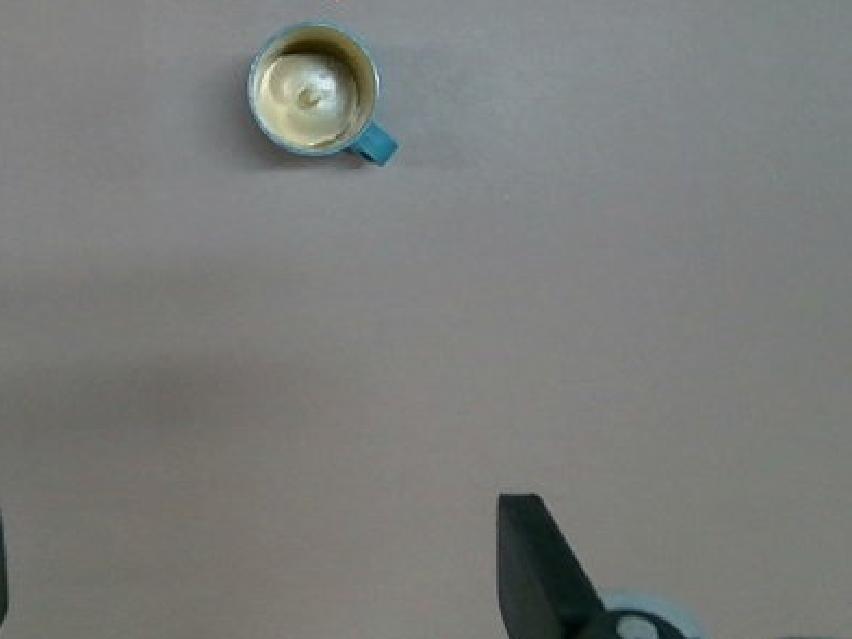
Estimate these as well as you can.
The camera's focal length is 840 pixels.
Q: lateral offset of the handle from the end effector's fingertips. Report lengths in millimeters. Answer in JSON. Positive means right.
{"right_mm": 62}
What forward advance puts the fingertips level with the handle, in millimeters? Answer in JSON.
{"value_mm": 421}
